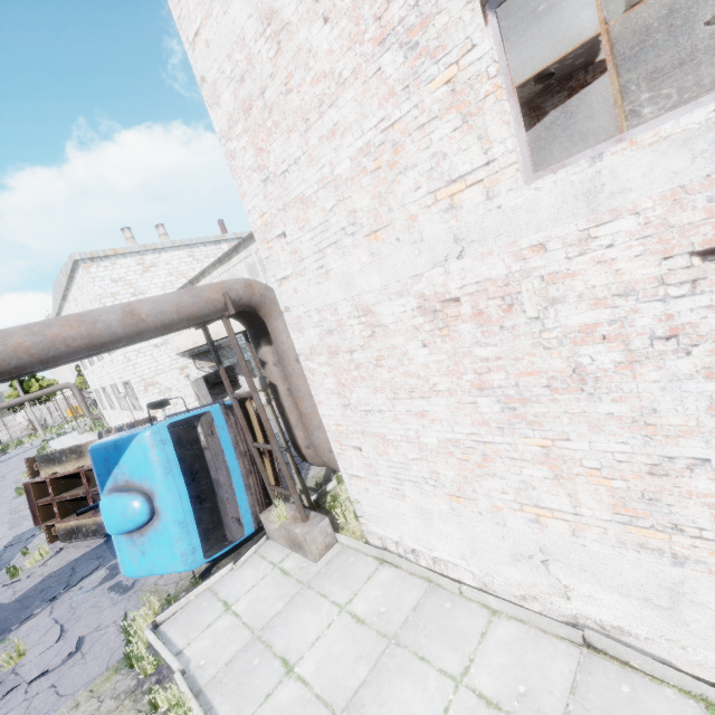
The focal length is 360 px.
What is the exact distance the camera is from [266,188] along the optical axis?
5113mm

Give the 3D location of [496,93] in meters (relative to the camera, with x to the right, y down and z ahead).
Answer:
(1.11, -2.11, 2.86)

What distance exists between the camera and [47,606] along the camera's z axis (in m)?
8.15

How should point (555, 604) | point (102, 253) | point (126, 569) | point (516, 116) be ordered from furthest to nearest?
point (102, 253)
point (126, 569)
point (555, 604)
point (516, 116)

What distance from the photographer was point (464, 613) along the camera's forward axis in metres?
4.74

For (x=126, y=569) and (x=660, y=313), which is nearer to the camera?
(x=660, y=313)

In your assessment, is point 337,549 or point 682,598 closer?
point 682,598

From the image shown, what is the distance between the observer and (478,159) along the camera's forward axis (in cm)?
311

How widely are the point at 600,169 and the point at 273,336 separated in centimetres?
561

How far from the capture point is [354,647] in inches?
189

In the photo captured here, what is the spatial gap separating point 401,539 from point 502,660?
2.09 m

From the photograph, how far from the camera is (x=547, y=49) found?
381 centimetres

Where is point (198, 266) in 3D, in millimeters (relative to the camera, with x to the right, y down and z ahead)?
(-10757, -6152, 24156)

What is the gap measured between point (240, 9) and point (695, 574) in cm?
756

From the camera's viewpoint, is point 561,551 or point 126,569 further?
point 126,569

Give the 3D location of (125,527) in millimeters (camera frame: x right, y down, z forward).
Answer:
(-4258, 3129, 6566)

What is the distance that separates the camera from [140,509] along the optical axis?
6504 millimetres

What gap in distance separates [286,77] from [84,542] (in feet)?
43.8

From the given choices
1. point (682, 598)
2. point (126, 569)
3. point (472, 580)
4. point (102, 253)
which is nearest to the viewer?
point (682, 598)

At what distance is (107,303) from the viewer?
20.5 metres

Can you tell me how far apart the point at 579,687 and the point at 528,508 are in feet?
5.60

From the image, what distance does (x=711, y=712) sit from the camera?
314cm

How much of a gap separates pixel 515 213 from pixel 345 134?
2103 millimetres
